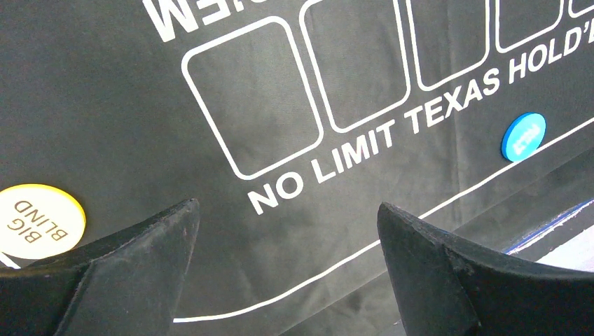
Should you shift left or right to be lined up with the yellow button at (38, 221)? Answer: Should be left.
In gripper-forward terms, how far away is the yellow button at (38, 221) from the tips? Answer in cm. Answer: Approx. 1.0 cm.
